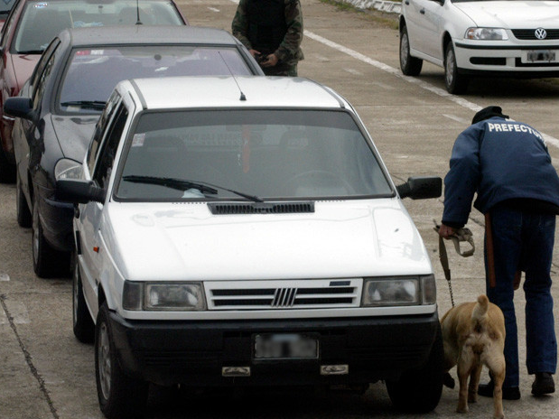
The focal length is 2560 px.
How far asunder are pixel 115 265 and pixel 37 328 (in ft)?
12.2

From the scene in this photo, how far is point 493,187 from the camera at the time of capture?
12.4 m

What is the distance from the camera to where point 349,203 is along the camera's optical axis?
12.3m

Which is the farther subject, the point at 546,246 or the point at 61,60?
the point at 61,60

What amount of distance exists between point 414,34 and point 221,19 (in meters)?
15.5

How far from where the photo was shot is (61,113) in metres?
17.8

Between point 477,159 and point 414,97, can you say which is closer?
point 477,159

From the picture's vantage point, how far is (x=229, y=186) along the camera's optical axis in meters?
12.4

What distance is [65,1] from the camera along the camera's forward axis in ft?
79.3

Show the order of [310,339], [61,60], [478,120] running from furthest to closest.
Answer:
[61,60] → [478,120] → [310,339]

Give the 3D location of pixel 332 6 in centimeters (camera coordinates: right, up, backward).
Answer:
(121, 460, -5807)

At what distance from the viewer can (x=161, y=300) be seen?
10.7m

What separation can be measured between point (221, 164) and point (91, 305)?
0.99 meters

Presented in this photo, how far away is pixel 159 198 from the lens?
12.2 m

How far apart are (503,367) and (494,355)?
7 centimetres

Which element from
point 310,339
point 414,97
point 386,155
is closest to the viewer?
point 310,339

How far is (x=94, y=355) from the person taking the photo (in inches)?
515

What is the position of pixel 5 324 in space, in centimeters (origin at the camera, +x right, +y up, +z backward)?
(-160, -67, -1493)

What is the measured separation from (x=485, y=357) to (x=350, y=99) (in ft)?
69.8

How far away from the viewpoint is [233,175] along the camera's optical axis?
12499 millimetres

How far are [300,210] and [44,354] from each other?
2.43 meters

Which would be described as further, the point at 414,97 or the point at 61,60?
the point at 414,97

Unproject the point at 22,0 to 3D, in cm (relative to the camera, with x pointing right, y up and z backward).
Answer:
(-252, 205, -2504)
